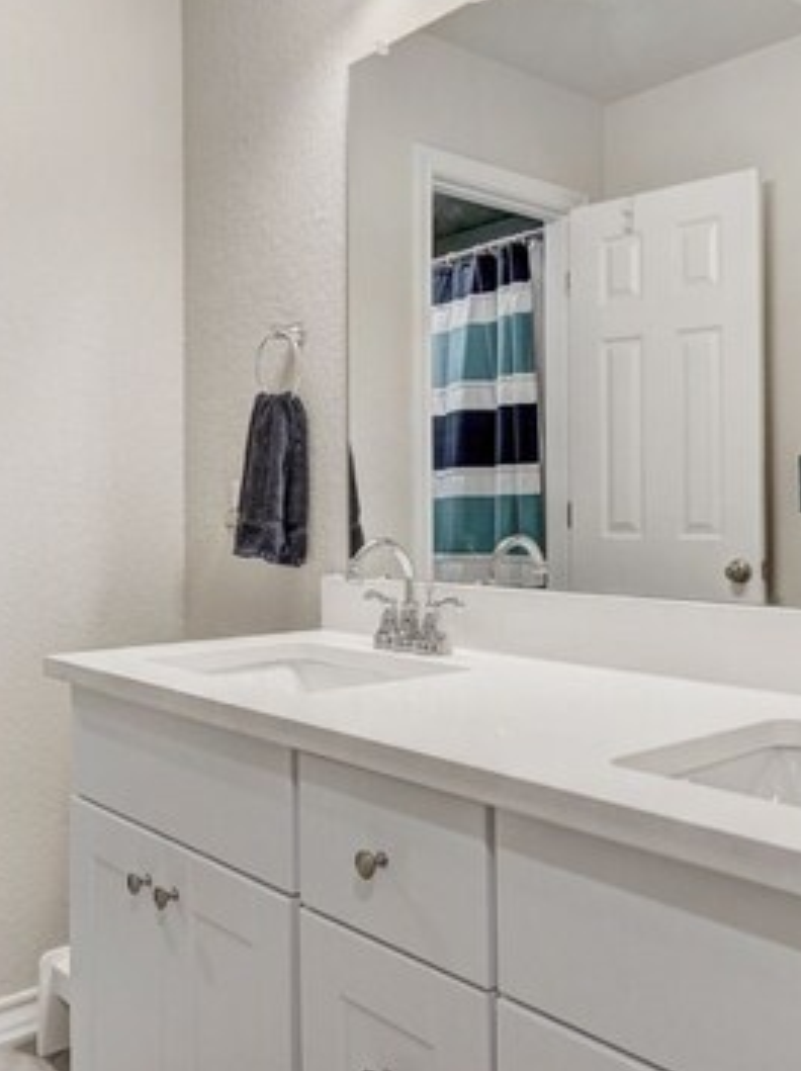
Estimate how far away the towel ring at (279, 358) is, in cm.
221.5
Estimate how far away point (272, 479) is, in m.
2.160
